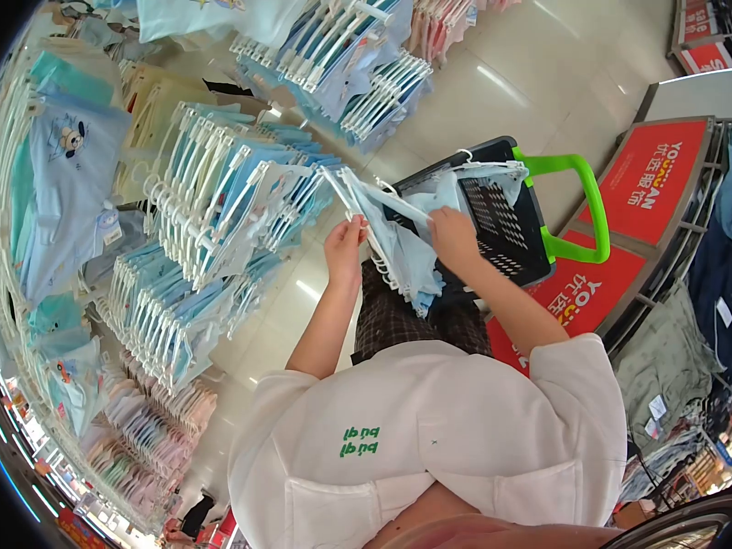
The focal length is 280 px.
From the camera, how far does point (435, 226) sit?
0.445m

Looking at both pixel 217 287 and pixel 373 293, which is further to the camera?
pixel 373 293

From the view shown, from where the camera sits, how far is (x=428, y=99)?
44.46 inches

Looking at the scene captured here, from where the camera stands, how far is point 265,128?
656 mm

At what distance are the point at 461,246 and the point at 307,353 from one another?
0.960 feet

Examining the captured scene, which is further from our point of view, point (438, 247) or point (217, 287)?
point (217, 287)

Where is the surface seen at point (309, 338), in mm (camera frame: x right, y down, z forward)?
(-88, 99, 424)

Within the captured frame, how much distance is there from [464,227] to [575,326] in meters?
0.635

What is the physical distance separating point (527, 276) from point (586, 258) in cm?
26.2

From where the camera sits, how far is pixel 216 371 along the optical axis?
1882 millimetres

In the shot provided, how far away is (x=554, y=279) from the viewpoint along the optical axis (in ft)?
3.166

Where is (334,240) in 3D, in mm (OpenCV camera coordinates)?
(-52, -54, 455)

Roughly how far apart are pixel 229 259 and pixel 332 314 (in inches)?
10.22

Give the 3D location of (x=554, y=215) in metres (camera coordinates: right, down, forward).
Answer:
(0.970, -0.301, 1.193)

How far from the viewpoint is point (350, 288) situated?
43.3 centimetres

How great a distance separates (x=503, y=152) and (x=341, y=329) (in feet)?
1.906

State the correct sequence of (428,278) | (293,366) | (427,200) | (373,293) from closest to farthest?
1. (293,366)
2. (427,200)
3. (428,278)
4. (373,293)

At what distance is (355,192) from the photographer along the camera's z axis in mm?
555

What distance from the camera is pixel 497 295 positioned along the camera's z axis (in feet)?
1.322

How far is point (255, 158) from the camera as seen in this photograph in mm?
405

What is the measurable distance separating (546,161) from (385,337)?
0.537 m

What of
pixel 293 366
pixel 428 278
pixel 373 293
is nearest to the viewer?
pixel 293 366

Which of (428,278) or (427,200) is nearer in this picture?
(427,200)
